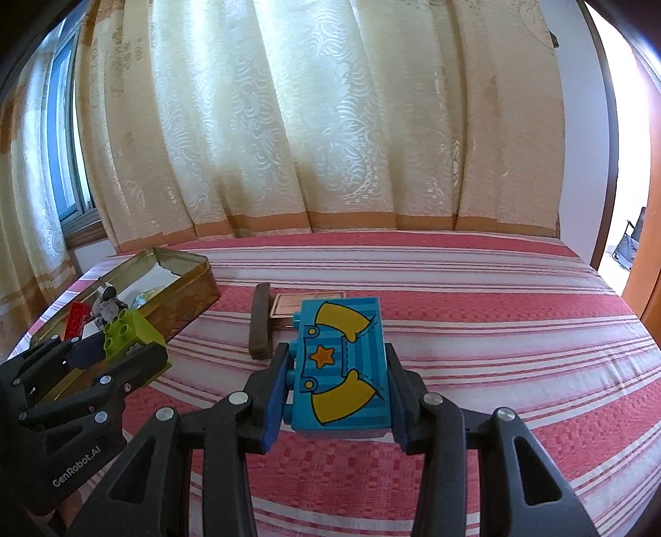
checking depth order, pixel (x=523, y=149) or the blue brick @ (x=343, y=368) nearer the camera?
The blue brick @ (x=343, y=368)
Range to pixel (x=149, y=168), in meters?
About 0.377m
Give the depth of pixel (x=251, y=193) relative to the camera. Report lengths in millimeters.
About 415mm
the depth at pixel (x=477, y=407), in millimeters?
About 145mm
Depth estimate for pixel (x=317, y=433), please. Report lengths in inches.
About 3.4in
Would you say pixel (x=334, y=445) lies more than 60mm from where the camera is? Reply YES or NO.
YES
